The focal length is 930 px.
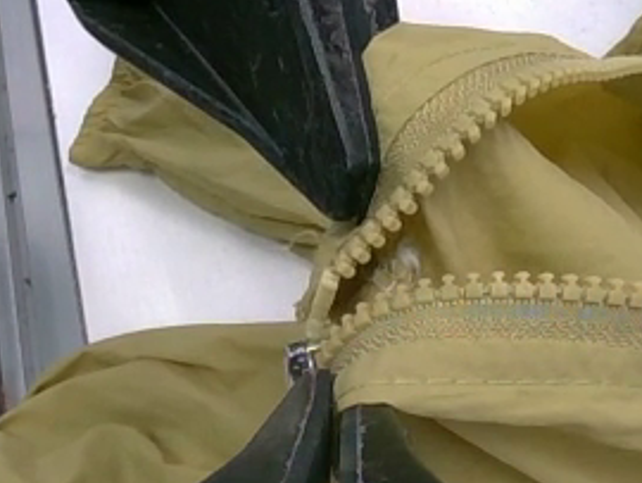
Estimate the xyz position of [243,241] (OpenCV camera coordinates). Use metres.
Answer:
(-0.033, 0.000, 0.407)

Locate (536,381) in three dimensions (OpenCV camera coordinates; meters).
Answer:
(0.030, 0.019, 0.127)

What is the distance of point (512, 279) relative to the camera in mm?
130

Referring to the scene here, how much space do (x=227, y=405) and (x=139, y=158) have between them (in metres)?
0.156

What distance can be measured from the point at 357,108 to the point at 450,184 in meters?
0.019

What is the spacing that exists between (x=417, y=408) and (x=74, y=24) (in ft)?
1.513

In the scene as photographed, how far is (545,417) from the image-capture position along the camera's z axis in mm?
126

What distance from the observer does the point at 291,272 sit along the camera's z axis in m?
0.390

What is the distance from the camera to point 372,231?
139mm

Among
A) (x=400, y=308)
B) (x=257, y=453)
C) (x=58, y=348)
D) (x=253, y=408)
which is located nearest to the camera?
(x=257, y=453)

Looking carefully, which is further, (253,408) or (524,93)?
(253,408)

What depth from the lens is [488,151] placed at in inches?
5.91

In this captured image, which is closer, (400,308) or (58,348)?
(400,308)

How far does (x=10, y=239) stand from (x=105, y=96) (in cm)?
8.2

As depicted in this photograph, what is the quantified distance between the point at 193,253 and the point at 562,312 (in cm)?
29.7

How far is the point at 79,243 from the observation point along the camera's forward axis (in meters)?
0.431

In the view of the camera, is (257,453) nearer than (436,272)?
Yes

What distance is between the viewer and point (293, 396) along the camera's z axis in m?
0.136

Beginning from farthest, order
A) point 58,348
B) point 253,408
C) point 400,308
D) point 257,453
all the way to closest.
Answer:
point 58,348 > point 253,408 > point 400,308 > point 257,453

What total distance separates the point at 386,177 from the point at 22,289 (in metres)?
0.320

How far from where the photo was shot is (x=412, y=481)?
0.326 feet

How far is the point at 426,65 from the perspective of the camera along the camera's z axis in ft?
0.475

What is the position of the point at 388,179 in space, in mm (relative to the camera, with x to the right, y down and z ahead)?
(10, -9, 143)
